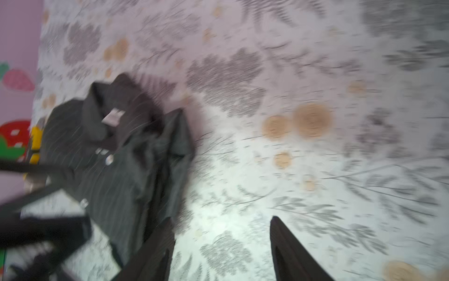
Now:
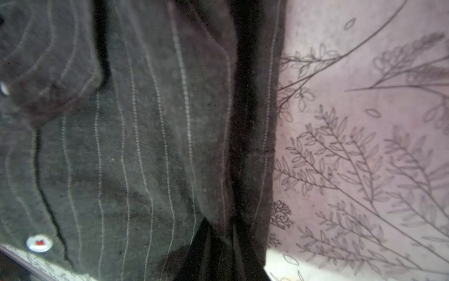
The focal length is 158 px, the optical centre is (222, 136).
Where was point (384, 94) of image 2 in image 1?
[276, 211]
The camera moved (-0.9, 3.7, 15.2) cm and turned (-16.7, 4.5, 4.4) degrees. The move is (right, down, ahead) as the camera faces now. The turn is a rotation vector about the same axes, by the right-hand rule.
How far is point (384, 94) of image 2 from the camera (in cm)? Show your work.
Match in image 1: (276, 211)
Lens distortion: small, but non-square pixels can throw off triangulation
Depth ≈ 6.2 cm
